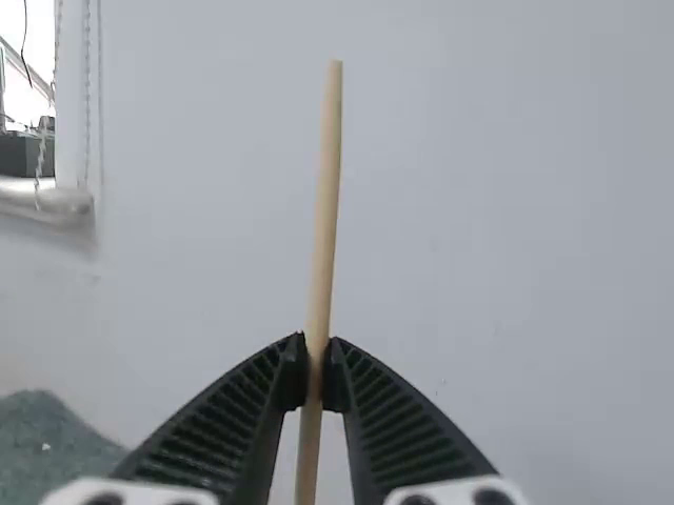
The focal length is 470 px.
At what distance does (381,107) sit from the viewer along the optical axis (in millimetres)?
317

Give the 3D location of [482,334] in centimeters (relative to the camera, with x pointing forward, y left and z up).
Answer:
(31.8, -9.1, -5.4)

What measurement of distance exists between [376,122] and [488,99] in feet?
0.240

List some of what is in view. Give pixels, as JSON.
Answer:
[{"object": "wooden chopstick", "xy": [324, 189]}]

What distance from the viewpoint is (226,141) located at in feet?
1.230

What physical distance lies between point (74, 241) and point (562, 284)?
17.85 inches

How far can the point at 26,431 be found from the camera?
50.8cm

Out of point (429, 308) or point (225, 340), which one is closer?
point (429, 308)

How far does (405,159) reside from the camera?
12.45 inches

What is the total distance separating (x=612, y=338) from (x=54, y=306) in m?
0.536

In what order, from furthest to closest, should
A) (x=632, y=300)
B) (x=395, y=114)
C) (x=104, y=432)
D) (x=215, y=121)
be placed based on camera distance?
(x=104, y=432)
(x=215, y=121)
(x=395, y=114)
(x=632, y=300)

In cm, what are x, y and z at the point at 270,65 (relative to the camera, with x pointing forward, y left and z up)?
(34.6, 5.6, 13.6)

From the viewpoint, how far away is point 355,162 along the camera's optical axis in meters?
0.332

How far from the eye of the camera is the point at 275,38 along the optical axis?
0.340 m

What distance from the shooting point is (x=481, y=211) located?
11.85 inches

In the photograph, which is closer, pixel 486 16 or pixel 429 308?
pixel 486 16

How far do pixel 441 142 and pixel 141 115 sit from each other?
26.3 cm

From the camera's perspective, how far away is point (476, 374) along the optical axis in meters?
0.327
